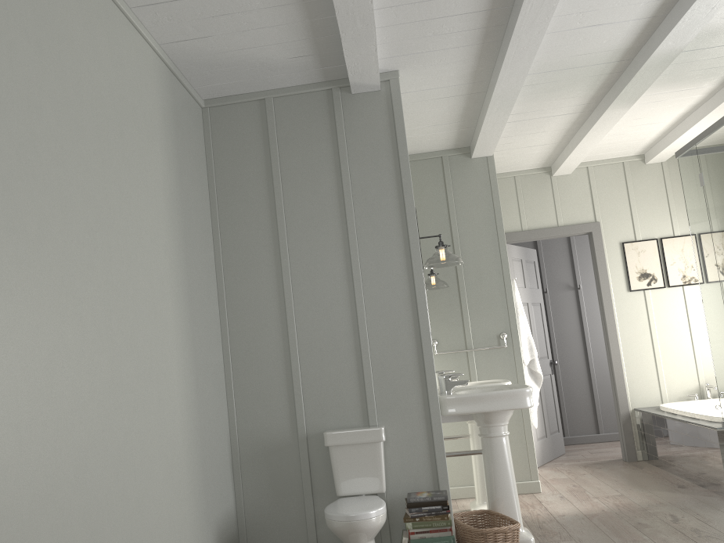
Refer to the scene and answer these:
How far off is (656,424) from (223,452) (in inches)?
153

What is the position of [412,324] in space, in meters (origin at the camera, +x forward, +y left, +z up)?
(3.87, -0.28, -0.29)

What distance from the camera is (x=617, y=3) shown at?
357cm

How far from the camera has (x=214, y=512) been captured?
3388 millimetres

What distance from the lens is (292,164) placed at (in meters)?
4.02

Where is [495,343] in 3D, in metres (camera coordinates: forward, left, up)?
(5.57, -1.06, -0.57)

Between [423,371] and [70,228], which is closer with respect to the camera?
[70,228]

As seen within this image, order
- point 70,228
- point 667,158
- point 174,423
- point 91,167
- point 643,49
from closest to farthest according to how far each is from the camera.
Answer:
point 70,228 < point 91,167 < point 174,423 < point 643,49 < point 667,158

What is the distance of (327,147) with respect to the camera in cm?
402

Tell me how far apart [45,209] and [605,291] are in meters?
5.53

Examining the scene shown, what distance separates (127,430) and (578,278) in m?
6.34

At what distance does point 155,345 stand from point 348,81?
201cm

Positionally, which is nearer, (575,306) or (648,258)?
(648,258)

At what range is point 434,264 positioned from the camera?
3909mm

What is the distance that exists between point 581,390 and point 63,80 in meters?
6.73

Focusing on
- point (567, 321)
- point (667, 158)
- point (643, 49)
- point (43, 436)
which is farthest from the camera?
point (567, 321)

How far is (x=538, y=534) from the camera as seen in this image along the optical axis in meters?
4.25

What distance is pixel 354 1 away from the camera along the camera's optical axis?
301 cm

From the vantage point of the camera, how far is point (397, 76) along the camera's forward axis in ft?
13.2

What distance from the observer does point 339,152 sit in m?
4.00

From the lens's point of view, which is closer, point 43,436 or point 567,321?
point 43,436

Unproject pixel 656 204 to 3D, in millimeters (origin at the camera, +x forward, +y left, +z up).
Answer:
(6639, -2725, 621)

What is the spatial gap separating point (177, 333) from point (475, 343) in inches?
118
